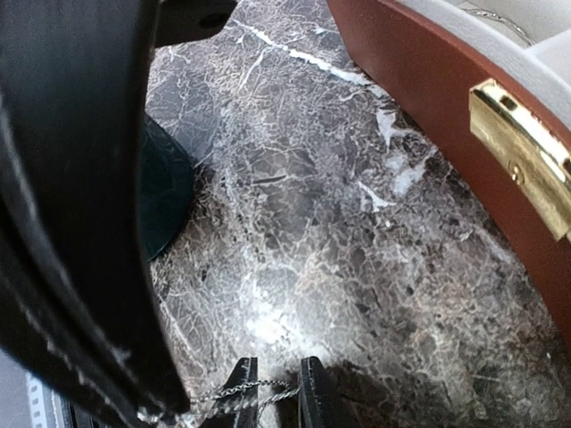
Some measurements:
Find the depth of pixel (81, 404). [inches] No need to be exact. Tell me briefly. The camera sees pixel (81, 404) at a depth of 1in.
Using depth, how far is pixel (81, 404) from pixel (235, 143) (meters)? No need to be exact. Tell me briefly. Between pixel (81, 404) and pixel (235, 143), the distance is 0.15m.
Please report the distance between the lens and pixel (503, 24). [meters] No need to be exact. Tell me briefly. The camera sees pixel (503, 24) at a depth of 0.11m.
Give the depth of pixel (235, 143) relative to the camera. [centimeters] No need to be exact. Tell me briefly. The depth of pixel (235, 143) is 16cm.
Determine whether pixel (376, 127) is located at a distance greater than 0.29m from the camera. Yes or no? No.
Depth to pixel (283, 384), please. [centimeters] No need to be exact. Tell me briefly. The estimated depth of pixel (283, 384) from the camera is 10cm.
